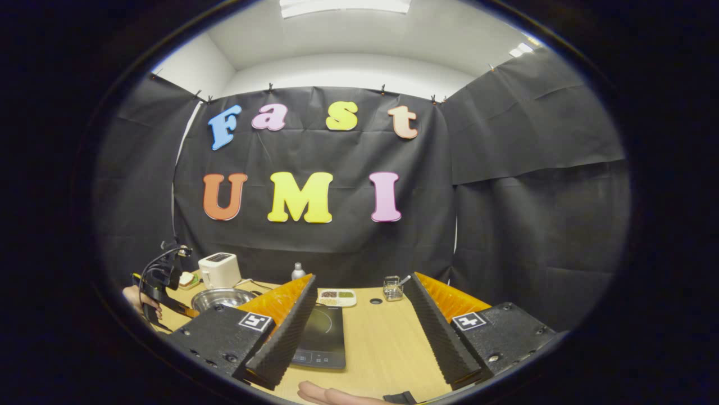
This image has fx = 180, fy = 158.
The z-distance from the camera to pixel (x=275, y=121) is 37.5 in.
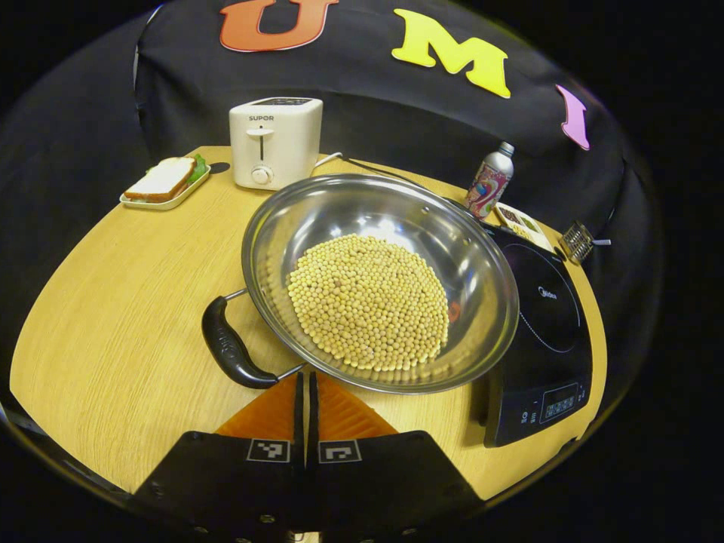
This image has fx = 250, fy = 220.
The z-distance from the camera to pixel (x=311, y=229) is 10.0 in.
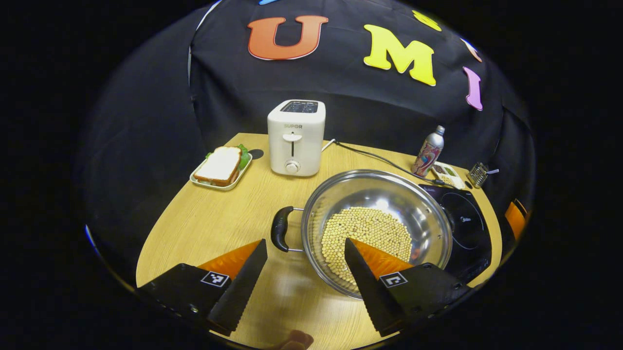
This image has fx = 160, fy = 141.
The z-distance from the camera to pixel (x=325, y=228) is 9.8 in.
